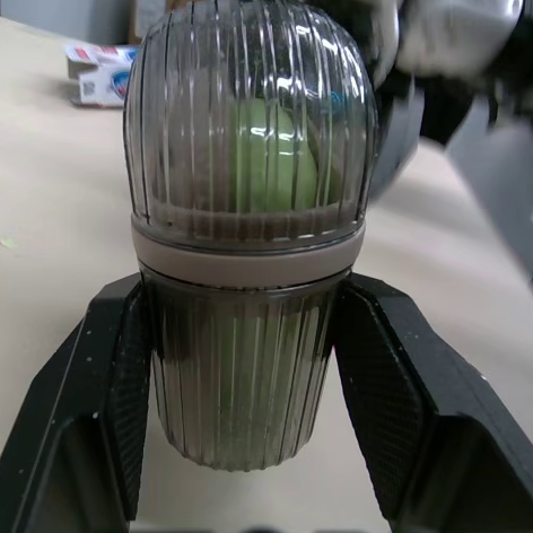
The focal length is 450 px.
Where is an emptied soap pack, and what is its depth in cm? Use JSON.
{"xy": [99, 69], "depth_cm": 34.6}
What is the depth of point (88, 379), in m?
0.061
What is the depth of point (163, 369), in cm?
9.3
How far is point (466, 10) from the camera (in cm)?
23.2
